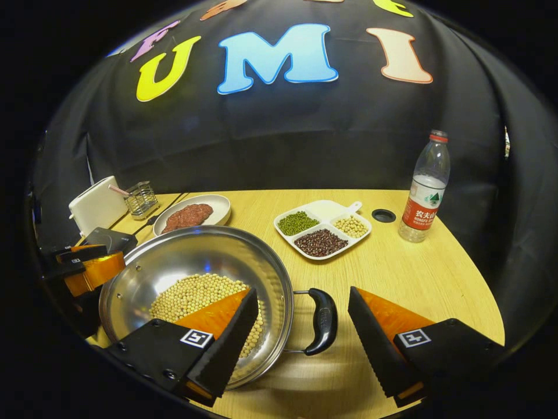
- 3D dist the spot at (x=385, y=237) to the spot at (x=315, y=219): 14.8cm
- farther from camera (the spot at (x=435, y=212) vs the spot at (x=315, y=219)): the spot at (x=315, y=219)
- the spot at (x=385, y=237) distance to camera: 31.1cm
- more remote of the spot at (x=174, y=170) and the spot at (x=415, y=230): the spot at (x=174, y=170)
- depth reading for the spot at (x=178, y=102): 48.4cm
